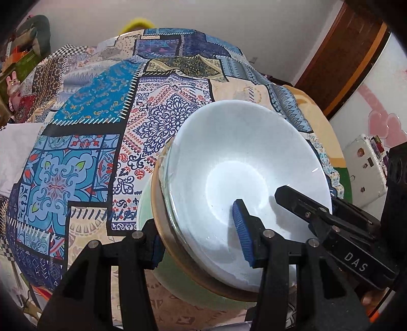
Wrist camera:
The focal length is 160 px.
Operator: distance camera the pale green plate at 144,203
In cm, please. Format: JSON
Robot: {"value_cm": 14}
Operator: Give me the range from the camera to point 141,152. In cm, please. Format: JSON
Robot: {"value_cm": 21}
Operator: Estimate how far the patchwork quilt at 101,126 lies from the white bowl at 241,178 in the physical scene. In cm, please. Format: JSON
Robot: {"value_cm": 23}
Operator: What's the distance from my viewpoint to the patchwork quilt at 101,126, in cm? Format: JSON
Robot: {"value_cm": 22}
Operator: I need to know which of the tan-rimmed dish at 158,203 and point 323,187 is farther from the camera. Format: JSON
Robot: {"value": "point 323,187"}
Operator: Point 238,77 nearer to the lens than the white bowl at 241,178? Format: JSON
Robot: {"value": false}
